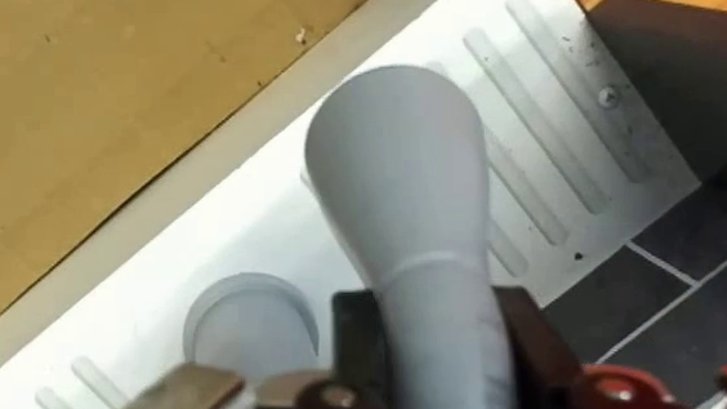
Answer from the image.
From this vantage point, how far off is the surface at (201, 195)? 34.4 centimeters.
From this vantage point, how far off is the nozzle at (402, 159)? 17.3 centimeters.
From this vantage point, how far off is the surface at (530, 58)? 33.9 centimeters.
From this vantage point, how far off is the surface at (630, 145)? 35.2 centimeters.
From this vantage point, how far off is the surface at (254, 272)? 34.8 centimeters.
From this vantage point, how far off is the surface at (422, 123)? 17.8 centimeters.
